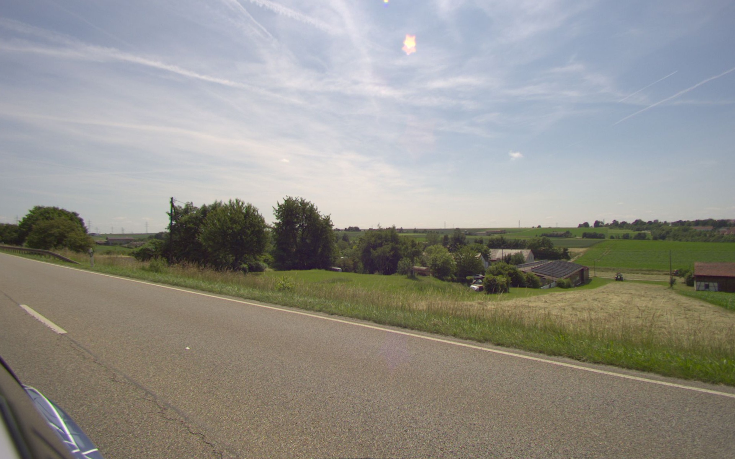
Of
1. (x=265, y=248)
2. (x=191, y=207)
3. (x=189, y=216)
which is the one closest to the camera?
(x=265, y=248)

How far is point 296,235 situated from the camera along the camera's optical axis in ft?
233

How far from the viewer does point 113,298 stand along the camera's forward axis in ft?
35.0

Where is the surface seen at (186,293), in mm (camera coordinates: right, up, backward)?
(-5623, -2020, -12219)

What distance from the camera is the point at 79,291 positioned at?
39.3ft

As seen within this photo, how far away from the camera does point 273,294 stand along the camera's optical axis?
42.1 ft

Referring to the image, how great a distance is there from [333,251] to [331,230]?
4509mm

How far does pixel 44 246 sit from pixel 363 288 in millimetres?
36676

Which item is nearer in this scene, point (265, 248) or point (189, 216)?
point (265, 248)

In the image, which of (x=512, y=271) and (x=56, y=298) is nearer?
(x=56, y=298)

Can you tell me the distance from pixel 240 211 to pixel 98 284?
3010 centimetres

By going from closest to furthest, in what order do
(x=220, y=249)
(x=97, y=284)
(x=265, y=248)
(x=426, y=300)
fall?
(x=97, y=284), (x=426, y=300), (x=220, y=249), (x=265, y=248)

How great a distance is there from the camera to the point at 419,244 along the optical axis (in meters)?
39.3

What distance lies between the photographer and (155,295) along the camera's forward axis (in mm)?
11433

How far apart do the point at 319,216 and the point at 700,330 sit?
57.8 m

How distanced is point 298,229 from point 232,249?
3235 centimetres

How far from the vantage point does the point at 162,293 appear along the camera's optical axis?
11.7 m

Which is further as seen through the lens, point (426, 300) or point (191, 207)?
point (191, 207)

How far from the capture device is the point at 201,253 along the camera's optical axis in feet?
167

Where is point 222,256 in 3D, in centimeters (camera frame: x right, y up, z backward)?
(-1591, -318, -4379)

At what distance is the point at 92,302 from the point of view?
9687mm

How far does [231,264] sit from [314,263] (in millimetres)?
23129

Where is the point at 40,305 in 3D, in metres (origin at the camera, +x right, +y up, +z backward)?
(-7.73, -1.79, -9.18)
